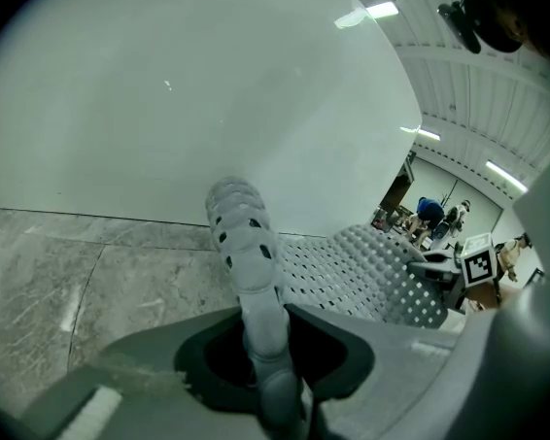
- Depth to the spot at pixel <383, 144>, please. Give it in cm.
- 35.1 cm
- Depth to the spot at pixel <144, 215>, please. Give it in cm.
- 19.4 cm
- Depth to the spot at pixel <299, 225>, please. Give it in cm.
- 38.5 cm
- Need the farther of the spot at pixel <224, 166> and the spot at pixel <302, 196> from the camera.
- the spot at pixel <302, 196>
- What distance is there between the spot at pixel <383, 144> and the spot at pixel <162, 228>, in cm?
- 57.0 cm
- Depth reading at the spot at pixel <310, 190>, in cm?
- 33.1 cm
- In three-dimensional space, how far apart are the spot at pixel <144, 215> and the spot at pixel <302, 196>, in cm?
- 31.4 cm
